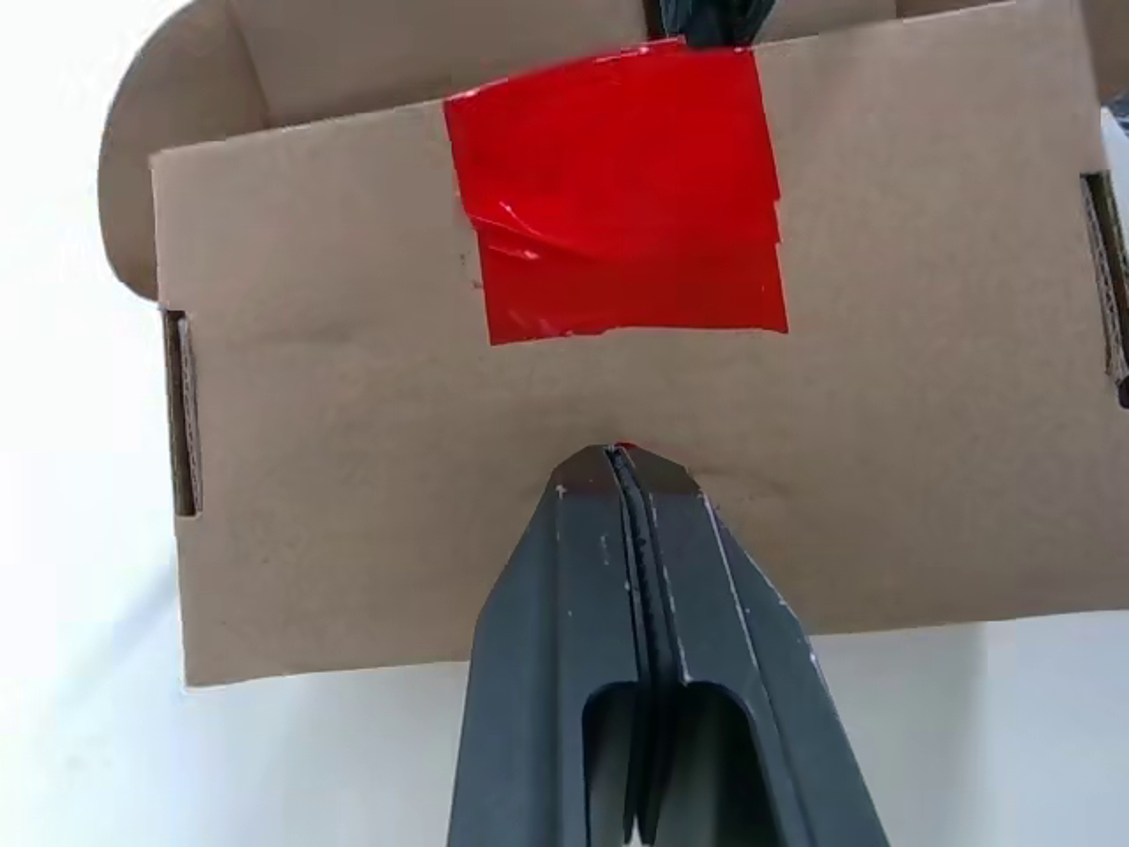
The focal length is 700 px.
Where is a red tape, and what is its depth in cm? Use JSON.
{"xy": [620, 193], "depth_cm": 10.5}
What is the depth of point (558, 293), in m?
0.11
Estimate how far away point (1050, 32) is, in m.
0.10
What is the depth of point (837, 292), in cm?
10.3
